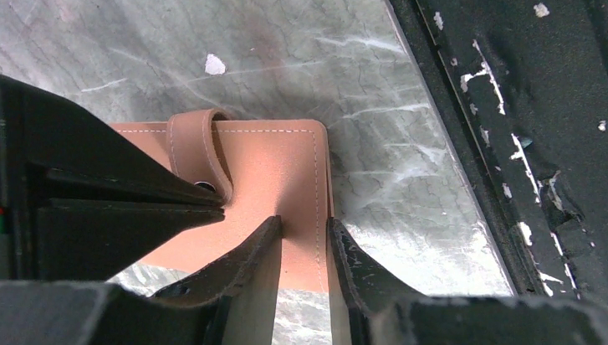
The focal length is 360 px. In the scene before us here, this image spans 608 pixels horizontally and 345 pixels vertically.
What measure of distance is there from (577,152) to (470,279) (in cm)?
6.2

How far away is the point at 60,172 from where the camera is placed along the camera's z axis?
89mm

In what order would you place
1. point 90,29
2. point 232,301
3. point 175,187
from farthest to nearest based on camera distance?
point 90,29, point 175,187, point 232,301

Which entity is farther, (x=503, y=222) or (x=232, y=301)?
(x=503, y=222)

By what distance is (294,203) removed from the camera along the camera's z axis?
5.71 inches

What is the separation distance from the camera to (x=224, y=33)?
0.15 meters

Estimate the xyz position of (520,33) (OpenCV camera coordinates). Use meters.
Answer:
(0.068, -0.044, 0.111)

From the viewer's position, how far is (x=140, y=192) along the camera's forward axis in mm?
111

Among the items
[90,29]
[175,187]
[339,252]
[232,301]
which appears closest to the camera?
[232,301]

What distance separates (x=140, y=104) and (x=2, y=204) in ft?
0.36

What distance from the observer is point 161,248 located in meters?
0.17

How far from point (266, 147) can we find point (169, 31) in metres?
0.07

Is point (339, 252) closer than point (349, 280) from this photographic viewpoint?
No

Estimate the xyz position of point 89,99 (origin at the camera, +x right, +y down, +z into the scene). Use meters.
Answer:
(-0.108, -0.037, 0.187)

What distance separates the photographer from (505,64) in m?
0.12

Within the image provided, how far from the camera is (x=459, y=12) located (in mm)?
116

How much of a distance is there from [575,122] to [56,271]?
0.499ft

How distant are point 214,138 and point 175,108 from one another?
0.116 feet

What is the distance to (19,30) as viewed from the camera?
0.618 feet

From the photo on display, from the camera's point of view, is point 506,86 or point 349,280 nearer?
point 349,280

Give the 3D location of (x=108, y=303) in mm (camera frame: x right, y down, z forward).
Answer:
(-18, 12, 34)

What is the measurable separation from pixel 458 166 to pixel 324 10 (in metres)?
0.07

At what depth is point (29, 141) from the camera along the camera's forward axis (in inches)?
3.28
